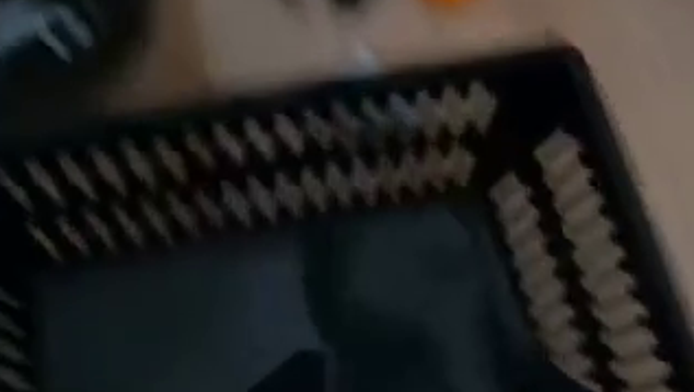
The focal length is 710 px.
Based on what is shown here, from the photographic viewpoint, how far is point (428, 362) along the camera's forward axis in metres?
0.187

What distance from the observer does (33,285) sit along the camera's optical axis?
0.179 meters

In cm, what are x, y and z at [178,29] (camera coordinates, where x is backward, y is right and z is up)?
(-22.3, -5.1, 5.0)

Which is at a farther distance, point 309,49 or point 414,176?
point 309,49

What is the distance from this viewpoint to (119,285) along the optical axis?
186 millimetres

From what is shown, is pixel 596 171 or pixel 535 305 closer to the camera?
pixel 596 171

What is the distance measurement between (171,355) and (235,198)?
1.73 inches

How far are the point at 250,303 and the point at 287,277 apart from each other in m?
0.012

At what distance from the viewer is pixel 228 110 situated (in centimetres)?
15.4

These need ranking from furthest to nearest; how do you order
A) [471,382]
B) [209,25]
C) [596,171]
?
[209,25] → [471,382] → [596,171]

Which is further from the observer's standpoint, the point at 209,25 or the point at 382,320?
the point at 209,25

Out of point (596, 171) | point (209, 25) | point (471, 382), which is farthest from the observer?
point (209, 25)

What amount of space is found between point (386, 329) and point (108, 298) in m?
0.074

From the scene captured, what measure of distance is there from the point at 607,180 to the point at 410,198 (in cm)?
5.8

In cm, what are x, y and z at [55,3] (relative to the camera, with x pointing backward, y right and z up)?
(-21.9, -8.7, 5.7)

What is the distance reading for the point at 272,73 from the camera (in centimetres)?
22.1

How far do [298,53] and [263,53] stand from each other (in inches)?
0.42

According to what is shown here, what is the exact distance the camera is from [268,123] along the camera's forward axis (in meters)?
0.160

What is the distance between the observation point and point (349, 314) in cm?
19.0

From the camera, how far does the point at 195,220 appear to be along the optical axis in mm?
182

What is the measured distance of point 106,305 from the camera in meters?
0.183

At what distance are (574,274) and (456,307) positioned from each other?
3.5 cm

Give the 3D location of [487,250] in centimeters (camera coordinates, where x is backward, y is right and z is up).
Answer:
(-20.2, 4.0, -1.6)
